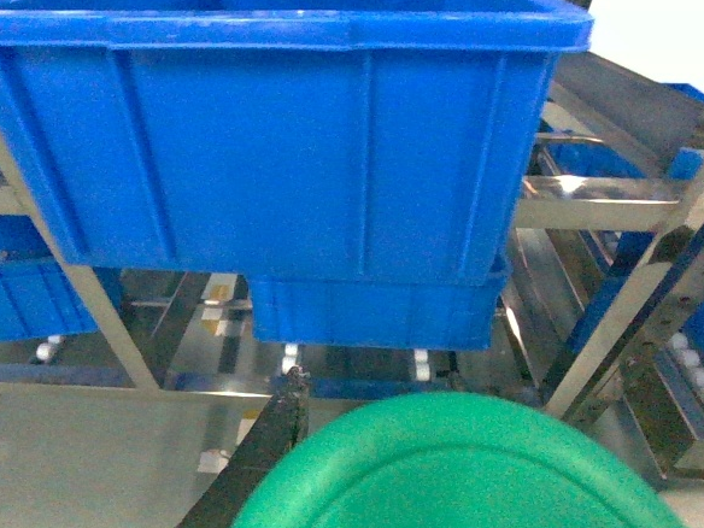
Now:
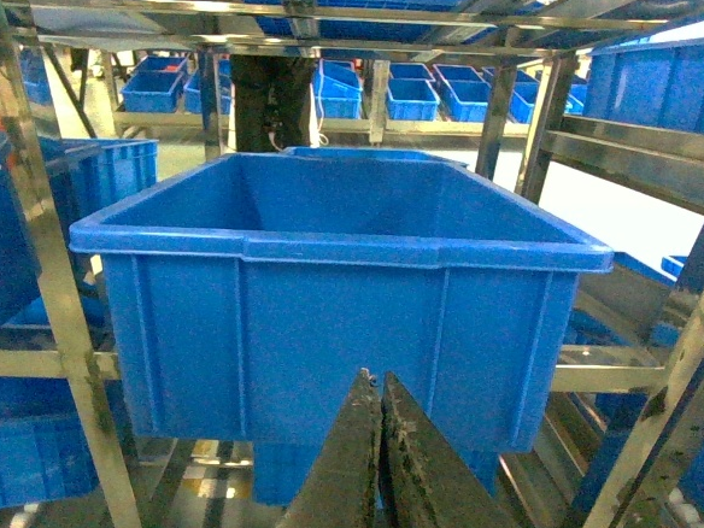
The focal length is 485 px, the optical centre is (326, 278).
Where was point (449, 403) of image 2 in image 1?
[387, 226]
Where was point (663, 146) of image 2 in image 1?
out of view
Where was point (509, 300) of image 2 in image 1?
[451, 95]
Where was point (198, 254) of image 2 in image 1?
[62, 43]
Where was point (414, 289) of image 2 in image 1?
[330, 83]
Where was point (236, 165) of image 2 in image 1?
out of view
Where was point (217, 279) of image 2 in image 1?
[99, 77]
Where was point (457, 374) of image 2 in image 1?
[394, 191]
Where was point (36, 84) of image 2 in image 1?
out of view
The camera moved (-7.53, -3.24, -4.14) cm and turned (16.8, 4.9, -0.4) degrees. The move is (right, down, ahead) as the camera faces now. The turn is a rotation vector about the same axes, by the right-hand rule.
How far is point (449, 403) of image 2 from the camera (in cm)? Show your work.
Match in image 1: (387, 226)
Lens distortion: small
With the camera's turn undone = (387, 226) rotated by (-16.8, -4.9, 0.4) degrees = (345, 370)
Disparity in x = 345 − 449 = -104 px
Pixels from centre = 345 − 326 = 19 px
Depth = (focal length × move right − pixels from centre × move ahead) ÷ disparity = (485 × (-7.53) − 19 × (-4.14)) ÷ (-104) = (-3652.05 − (-78.66)) ÷ (-104) = -3573.39 ÷ (-104) = 34.4 cm
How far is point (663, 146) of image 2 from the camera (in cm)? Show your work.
Match in image 1: out of view, so can't triangulate
Depth by eye ≈ 75.5 cm
